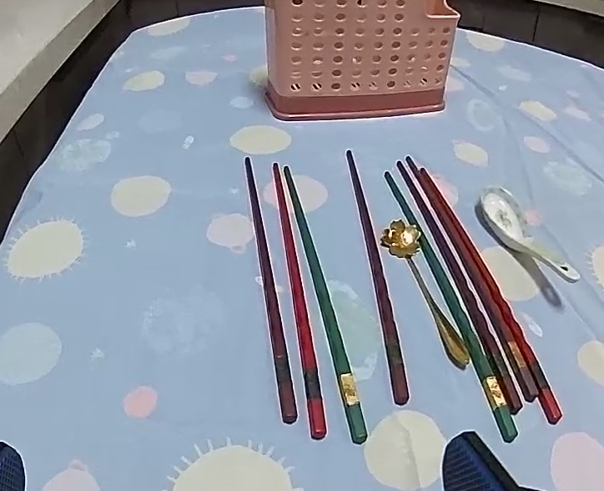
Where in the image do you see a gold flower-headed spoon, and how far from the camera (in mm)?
(425, 283), 336 mm

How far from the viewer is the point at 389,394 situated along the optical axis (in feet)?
0.90

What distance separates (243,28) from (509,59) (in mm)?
367

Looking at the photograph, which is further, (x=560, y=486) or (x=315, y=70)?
(x=315, y=70)

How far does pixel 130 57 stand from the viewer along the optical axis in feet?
1.97

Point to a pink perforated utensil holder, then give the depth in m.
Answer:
(354, 37), 0.439 m

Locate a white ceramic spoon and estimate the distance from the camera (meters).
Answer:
(520, 229), 0.377 meters

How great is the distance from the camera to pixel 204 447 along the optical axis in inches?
9.61

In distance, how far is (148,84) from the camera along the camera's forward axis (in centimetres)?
52.7

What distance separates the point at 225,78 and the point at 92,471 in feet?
1.44

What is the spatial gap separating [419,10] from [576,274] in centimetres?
27.0

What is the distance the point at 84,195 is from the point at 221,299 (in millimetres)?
164

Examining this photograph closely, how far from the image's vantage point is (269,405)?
265 millimetres

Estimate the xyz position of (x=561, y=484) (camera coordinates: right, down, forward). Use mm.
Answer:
(146, 124, 232)

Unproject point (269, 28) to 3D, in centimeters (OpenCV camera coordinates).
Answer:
(-2.5, -20.2, 44.8)

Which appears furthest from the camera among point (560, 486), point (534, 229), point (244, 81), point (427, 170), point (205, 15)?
point (205, 15)

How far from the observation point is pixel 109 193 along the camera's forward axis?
39.4 cm

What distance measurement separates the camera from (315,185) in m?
0.41

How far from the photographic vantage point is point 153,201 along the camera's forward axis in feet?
1.27

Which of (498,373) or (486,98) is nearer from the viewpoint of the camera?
(498,373)
